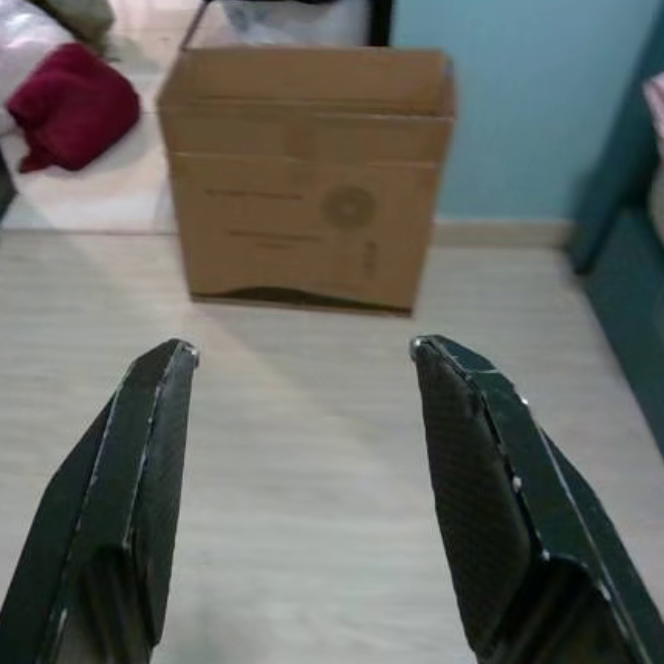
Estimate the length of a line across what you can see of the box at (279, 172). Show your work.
Actual size ≈ 37.7 cm
Opposite edges: (170, 166), (438, 182)
Size in pixels = √((438 - 170)² + (182 - 166)²) = 268 px
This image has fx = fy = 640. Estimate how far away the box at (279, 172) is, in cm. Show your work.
Depth = focal length · actual size / size in pixels = 640 · 37.7 / 268 = 90.0 cm
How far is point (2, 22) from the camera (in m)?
1.35
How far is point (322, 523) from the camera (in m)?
0.82
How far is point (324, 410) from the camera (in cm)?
93.5
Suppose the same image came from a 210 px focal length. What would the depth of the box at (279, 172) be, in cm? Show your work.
Depth = focal length · actual size / size in pixels = 210 · 37.7 / 268 = 29.5 cm
